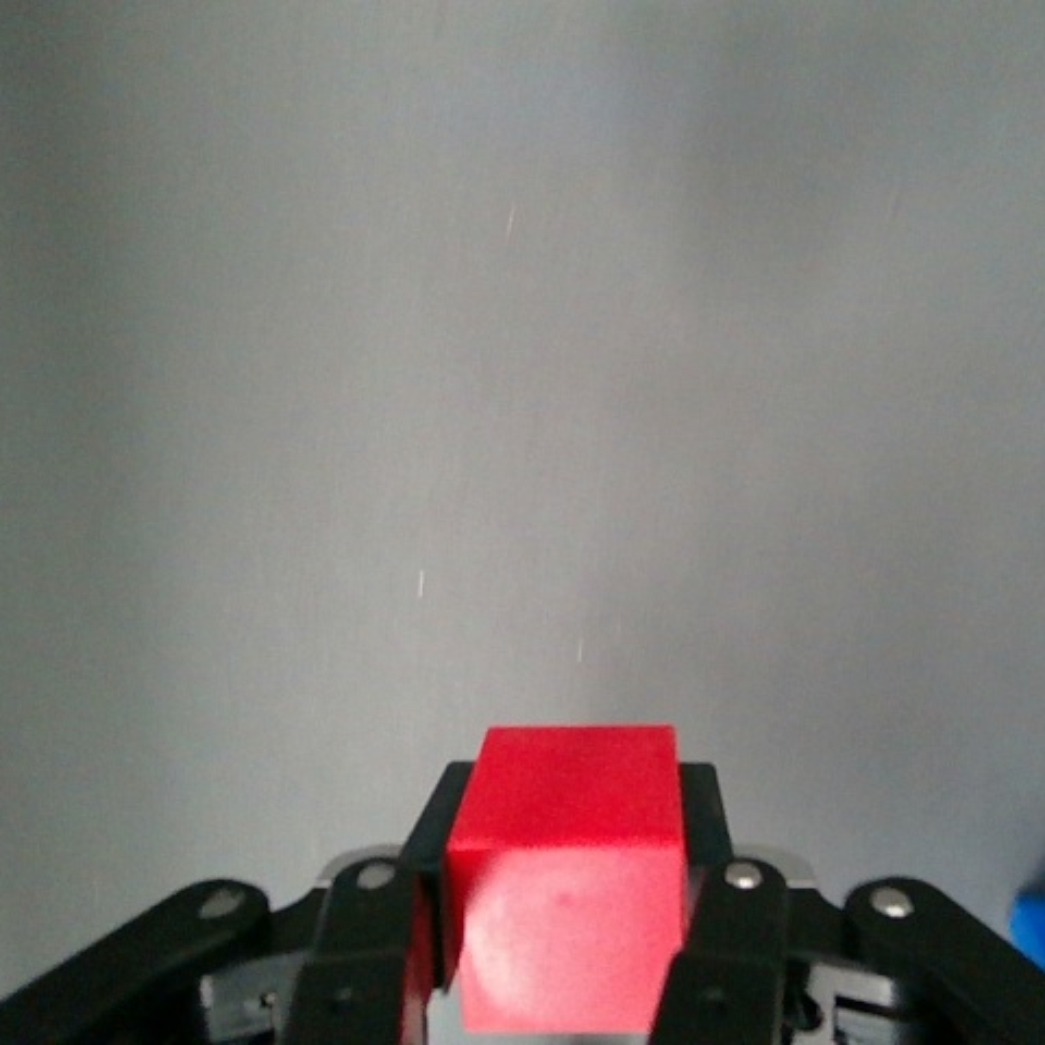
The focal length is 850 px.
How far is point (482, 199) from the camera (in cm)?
27.7
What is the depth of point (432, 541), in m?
0.319
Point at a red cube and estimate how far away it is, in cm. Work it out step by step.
Location: (564, 847)
Opposite edges: (449, 882), (687, 878)
Size in pixels = sqrt((687 - 449)**2 + (882 - 878)**2) = 238 px
True size ~ 3.3 cm
Depth = focal length * true size / size in pixels = 850 * 3.3 / 238 = 11.8 cm
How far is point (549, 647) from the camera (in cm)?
33.7
